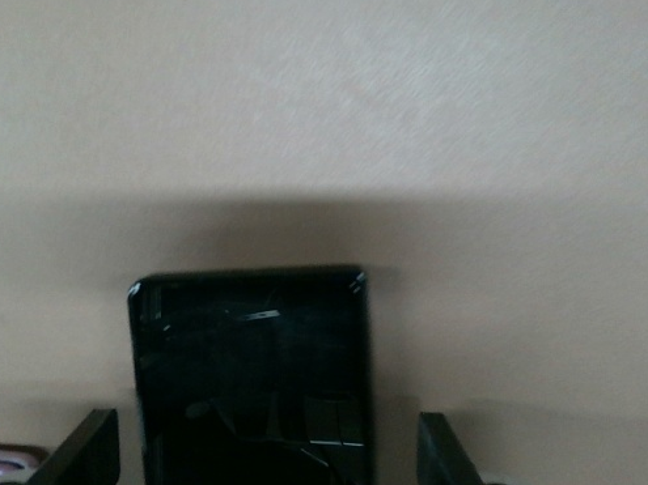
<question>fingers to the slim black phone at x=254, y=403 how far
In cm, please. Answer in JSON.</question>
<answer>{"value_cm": 2.0}</answer>
